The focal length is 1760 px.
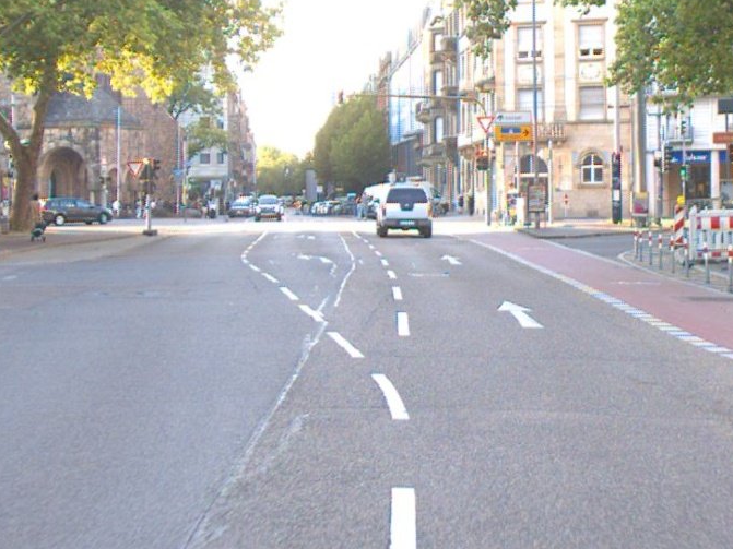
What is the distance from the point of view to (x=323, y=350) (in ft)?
57.3

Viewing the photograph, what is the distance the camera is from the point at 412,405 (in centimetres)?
1331

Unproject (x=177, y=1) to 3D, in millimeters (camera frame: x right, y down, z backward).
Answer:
(-6723, -9276, -62898)

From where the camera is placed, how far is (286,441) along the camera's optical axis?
1129 cm

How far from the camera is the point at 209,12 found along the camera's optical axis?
6329 cm

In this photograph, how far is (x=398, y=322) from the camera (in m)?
21.3

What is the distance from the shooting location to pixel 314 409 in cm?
1296

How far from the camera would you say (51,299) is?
1048 inches

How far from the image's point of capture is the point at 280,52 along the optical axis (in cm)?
7807

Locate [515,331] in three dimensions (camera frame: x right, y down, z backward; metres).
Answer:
(1.69, 0.62, -20.11)

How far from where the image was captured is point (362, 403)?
44.0 feet
